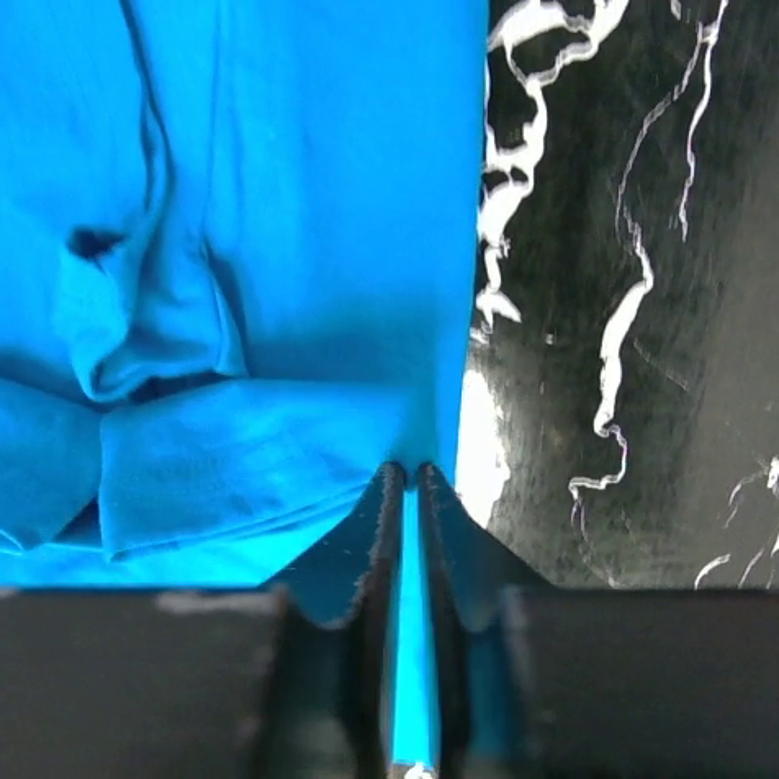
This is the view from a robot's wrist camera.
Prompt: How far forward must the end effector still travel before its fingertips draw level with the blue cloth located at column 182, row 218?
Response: 6.3cm

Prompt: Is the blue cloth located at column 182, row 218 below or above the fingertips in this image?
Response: above

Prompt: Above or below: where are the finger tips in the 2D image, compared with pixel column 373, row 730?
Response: above

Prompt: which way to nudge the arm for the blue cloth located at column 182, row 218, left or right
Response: left

